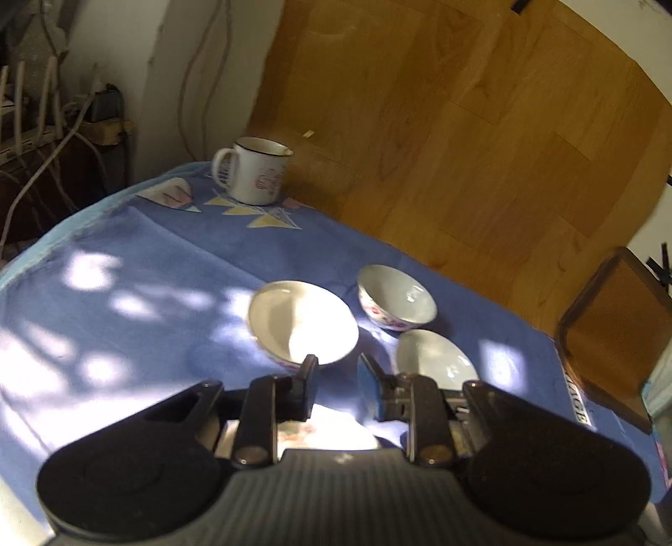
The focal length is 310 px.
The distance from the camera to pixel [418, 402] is 3 in.
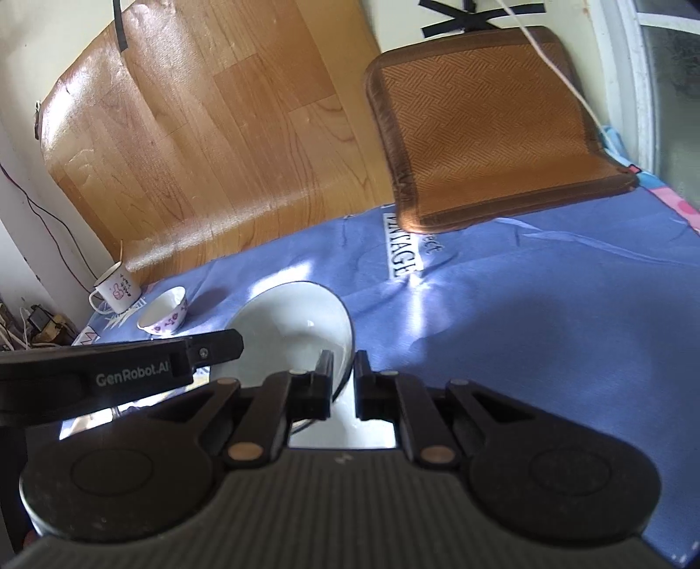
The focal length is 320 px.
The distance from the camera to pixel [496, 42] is 14 in.
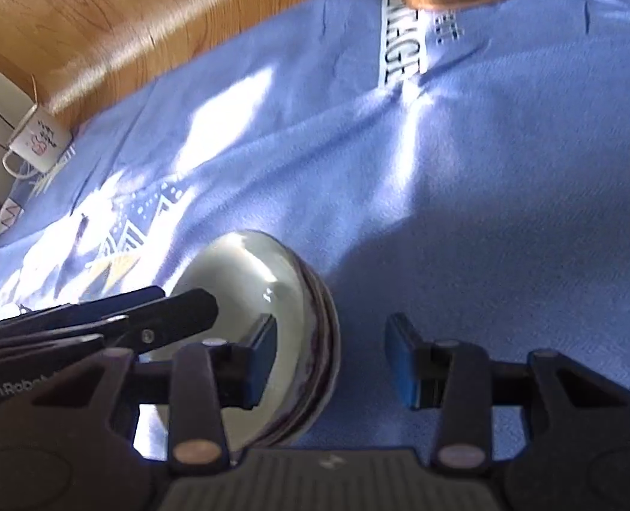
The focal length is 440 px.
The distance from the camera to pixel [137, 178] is 16 in.
